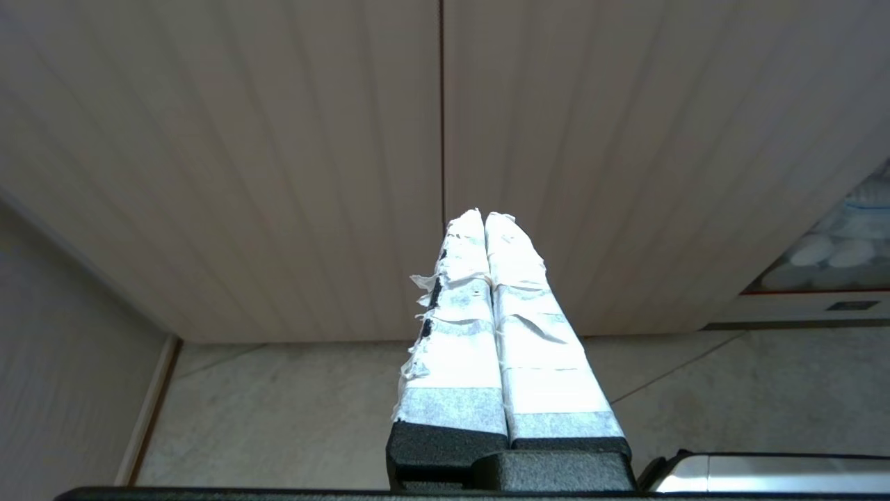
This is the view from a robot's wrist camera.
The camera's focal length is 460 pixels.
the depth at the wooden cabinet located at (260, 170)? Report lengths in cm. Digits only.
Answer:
41.2
